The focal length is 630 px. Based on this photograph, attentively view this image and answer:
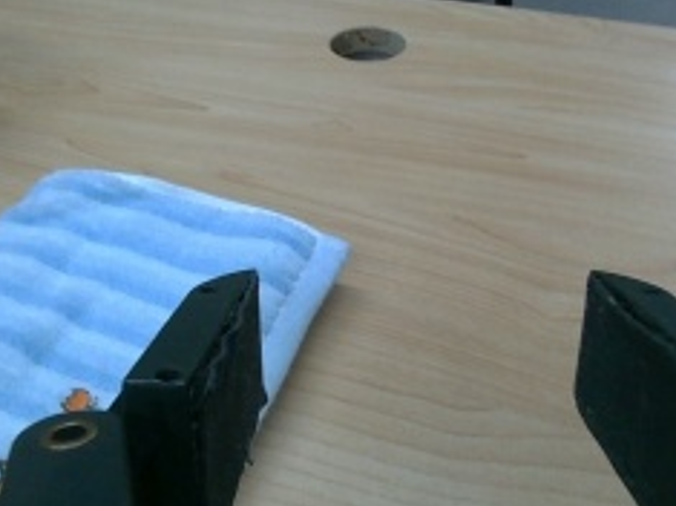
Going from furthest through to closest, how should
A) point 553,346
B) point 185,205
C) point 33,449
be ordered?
point 185,205 → point 553,346 → point 33,449

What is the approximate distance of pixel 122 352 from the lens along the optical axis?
21.1 cm

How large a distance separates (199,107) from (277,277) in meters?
0.169

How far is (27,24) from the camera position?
0.445m

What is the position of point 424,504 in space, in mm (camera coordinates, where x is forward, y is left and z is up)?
(184, -26, -76)

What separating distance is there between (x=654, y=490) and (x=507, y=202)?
8.63 inches

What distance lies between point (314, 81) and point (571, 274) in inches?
7.72

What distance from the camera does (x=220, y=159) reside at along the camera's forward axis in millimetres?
317

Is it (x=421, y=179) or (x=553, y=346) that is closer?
(x=553, y=346)

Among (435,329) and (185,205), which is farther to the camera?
(185,205)

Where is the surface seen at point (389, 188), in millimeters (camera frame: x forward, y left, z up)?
(296, -25, 30)

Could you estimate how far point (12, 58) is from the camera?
0.407 metres

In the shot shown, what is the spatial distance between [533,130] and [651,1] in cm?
180.3

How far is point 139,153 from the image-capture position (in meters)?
0.324

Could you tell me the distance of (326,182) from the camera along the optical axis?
30.1cm

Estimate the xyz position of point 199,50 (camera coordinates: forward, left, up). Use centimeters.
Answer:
(40.8, 8.7, 12.9)

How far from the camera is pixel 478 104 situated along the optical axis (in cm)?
34.7

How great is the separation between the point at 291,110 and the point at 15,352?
19.7cm

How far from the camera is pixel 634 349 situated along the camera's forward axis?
81 mm

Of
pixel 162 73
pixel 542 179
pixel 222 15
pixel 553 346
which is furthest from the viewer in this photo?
pixel 222 15

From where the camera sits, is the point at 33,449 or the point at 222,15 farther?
the point at 222,15

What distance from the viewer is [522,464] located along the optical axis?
0.630 feet

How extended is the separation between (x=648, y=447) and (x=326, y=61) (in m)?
0.346
